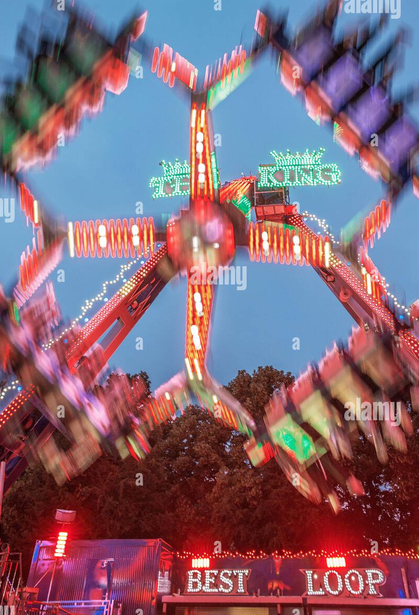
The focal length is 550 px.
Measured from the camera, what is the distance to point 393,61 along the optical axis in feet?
41.6

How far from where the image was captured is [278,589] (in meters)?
17.1

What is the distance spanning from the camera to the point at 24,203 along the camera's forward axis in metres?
14.5

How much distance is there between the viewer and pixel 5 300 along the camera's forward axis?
41.8 ft

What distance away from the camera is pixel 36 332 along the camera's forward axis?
13.5 metres

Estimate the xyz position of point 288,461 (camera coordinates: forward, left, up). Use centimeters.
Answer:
(1657, -236, -459)

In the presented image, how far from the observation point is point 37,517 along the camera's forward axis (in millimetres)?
25010

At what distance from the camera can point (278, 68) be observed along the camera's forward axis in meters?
13.9

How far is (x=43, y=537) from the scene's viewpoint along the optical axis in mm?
24669

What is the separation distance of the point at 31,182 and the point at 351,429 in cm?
1062

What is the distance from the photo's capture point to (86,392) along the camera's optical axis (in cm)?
1472

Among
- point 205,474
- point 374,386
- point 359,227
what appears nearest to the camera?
point 374,386

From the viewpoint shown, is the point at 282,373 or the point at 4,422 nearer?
the point at 4,422

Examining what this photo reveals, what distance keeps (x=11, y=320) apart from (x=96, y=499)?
50.4 feet

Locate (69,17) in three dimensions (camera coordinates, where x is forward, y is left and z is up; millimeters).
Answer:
(12216, 3097, 6410)

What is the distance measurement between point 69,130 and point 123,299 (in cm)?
509

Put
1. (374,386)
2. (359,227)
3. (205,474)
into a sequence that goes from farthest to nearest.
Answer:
(205,474), (359,227), (374,386)

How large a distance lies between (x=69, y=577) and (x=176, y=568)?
11.2ft

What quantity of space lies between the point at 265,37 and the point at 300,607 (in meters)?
15.9

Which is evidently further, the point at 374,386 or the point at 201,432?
the point at 201,432

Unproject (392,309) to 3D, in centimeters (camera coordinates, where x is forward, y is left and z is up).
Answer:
(1381, -459, -5)

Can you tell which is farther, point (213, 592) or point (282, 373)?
point (282, 373)

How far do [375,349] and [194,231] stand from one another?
18.5 feet
